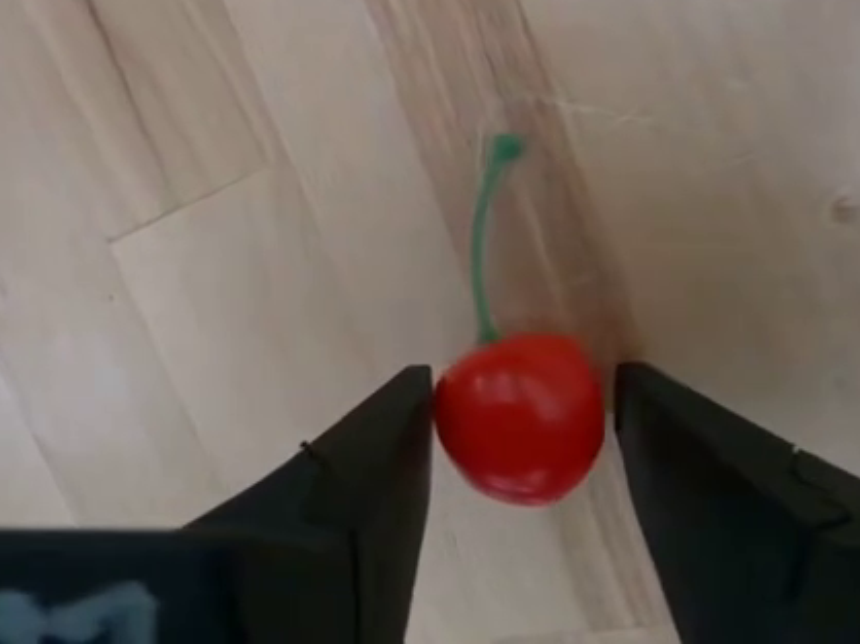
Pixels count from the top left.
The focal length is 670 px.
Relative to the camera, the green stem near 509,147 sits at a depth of 10 centimetres.
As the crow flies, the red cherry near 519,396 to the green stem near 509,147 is 4 centimetres.
